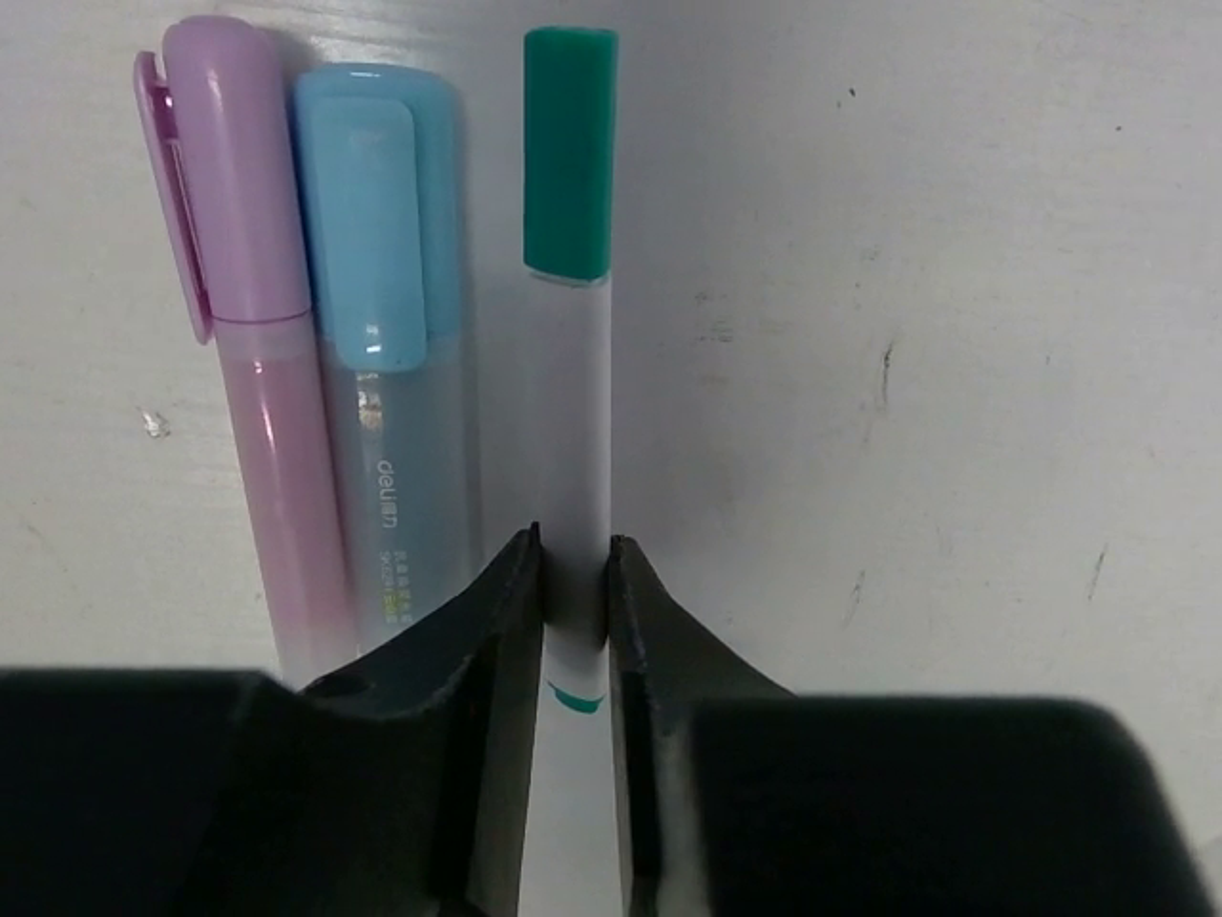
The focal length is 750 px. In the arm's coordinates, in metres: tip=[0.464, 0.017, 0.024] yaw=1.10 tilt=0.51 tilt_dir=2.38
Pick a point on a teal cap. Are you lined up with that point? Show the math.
Teal cap: at (569, 62)
Where the gripper would land: (578, 552)
Error right in the image: about -0.002 m
Error up in the image: about 0.085 m
Image right, in the arm's axes = (cos(yaw), sin(yaw)) = (cos(1.10), sin(1.10)) = (0.454, 0.891)
Image up, in the arm's axes = (-sin(yaw), cos(yaw)) = (-0.891, 0.454)
Move = error right * image right + error up * image up = -0.002 * (0.454, 0.891) + 0.085 * (-0.891, 0.454) = (-0.077, 0.037) m
New position = tip + move = (0.464, 0.017) + (-0.077, 0.037) = (0.387, 0.054) m
Length of the move = sqrt((-0.077)^2 + 0.037^2) = 0.085 m
Lined up (within 0.02 m)? 0.085 >= 0.02, so no
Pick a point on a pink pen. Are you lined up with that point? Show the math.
Pink pen: at (214, 119)
Where the gripper would land: (578, 552)
Error right in the image: about -0.051 m
Error up in the image: about 0.078 m
Image right, in the arm's axes = (cos(yaw), sin(yaw)) = (cos(1.10), sin(1.10)) = (0.454, 0.891)
Image up, in the arm's axes = (-sin(yaw), cos(yaw)) = (-0.891, 0.454)
Move = error right * image right + error up * image up = -0.051 * (0.454, 0.891) + 0.078 * (-0.891, 0.454) = (-0.093, -0.010) m
New position = tip + move = (0.464, 0.017) + (-0.093, -0.010) = (0.371, 0.007) m
Length of the move = sqrt((-0.093)^2 + (-0.010)^2) = 0.094 m
Lined up (within 0.02 m)? 0.094 >= 0.02, so no
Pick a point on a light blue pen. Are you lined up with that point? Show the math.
Light blue pen: at (371, 125)
Where the gripper would land: (578, 552)
Error right in the image: about -0.031 m
Error up in the image: about 0.078 m
Image right, in the arm's axes = (cos(yaw), sin(yaw)) = (cos(1.10), sin(1.10)) = (0.454, 0.891)
Image up, in the arm's axes = (-sin(yaw), cos(yaw)) = (-0.891, 0.454)
Move = error right * image right + error up * image up = -0.031 * (0.454, 0.891) + 0.078 * (-0.891, 0.454) = (-0.084, 0.008) m
New position = tip + move = (0.464, 0.017) + (-0.084, 0.008) = (0.380, 0.025) m
Length of the move = sqrt((-0.084)^2 + 0.008^2) = 0.084 m
Lined up (within 0.02 m)? 0.084 >= 0.02, so no
